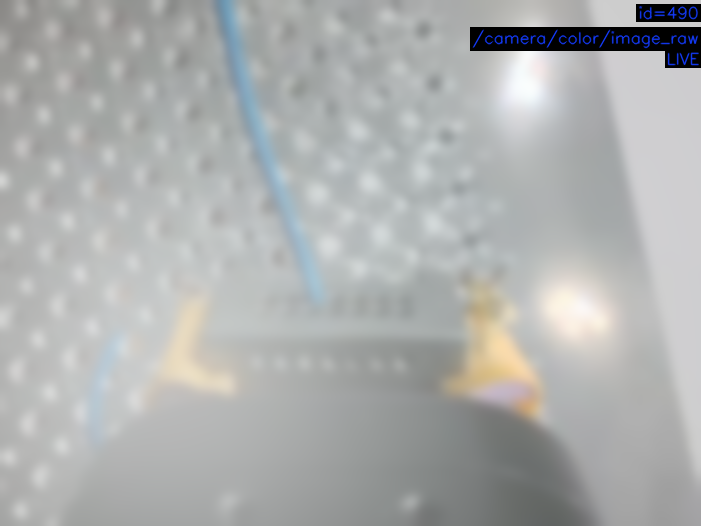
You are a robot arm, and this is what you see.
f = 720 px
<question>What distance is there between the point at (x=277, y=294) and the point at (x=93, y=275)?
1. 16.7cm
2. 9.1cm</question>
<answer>1. 16.7cm</answer>
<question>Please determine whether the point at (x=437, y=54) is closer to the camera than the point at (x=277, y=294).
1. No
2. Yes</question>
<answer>1. No</answer>
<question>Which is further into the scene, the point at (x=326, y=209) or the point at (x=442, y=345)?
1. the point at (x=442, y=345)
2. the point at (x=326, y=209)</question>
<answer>2. the point at (x=326, y=209)</answer>
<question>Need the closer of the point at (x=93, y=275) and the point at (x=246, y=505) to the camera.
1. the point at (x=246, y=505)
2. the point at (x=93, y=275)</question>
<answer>1. the point at (x=246, y=505)</answer>
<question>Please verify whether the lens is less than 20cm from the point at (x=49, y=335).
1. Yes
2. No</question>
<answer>2. No</answer>
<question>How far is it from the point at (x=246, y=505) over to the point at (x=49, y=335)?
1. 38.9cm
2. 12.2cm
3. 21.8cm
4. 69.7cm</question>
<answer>3. 21.8cm</answer>
